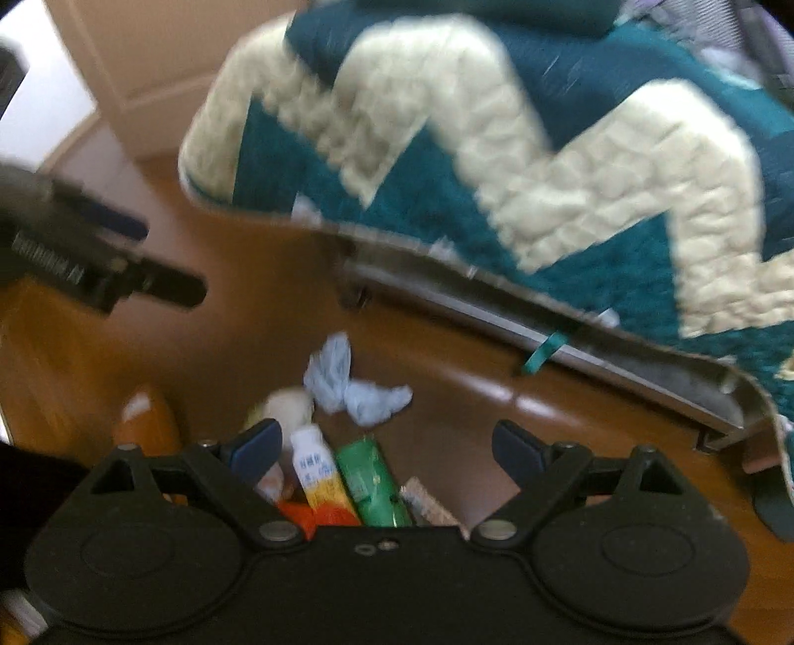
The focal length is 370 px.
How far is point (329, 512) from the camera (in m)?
0.347
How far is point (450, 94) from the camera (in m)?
0.167
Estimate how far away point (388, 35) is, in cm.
15.7
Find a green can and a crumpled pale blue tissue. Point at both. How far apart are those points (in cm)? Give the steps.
Green can: pixel (372, 483), depth ≈ 37.4 cm
Crumpled pale blue tissue: pixel (348, 387), depth ≈ 44.8 cm
Difference across the image ≈ 10.2 cm
Depth difference = 44.8 - 37.4 = 7.4 cm
Straight-line distance = sqrt(difference across the image^2 + depth difference^2) = sqrt(10.2^2 + 7.4^2) = 12.6 cm
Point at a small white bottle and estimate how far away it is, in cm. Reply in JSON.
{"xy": [310, 459], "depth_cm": 39.3}
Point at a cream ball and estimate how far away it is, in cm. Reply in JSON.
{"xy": [288, 404], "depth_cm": 45.2}
